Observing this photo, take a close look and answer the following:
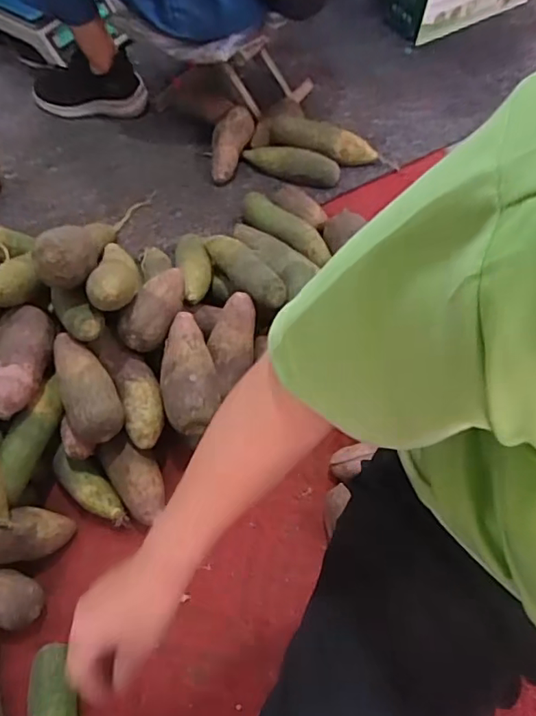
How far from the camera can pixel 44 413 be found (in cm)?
70.2

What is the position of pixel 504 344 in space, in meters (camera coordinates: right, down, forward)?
(0.076, -0.002, 0.177)

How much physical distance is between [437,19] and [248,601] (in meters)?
1.361

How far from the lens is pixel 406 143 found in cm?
121.1

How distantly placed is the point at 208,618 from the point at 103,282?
0.463 metres

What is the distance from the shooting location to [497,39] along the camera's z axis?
1440mm

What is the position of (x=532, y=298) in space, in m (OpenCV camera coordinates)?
(0.080, -0.015, 0.169)

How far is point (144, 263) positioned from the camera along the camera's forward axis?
0.953 metres

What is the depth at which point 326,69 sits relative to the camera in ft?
4.512

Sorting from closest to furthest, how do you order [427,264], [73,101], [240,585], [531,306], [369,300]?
1. [531,306]
2. [427,264]
3. [369,300]
4. [240,585]
5. [73,101]

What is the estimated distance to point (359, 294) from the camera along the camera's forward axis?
24.4 cm

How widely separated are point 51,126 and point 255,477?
1.113 m

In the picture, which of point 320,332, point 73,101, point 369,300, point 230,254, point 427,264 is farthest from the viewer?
point 73,101

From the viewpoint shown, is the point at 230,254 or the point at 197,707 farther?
the point at 230,254

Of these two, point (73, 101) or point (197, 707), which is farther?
point (73, 101)

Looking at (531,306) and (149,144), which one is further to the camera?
(149,144)

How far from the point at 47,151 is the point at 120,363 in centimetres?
64.3

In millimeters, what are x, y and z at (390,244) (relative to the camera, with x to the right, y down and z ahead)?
(49, -42, 227)

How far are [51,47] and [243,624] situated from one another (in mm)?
1292

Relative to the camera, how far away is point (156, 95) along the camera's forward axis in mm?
1275

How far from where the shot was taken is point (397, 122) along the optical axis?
4.147ft

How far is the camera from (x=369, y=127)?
1.237 meters

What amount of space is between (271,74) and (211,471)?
3.482ft
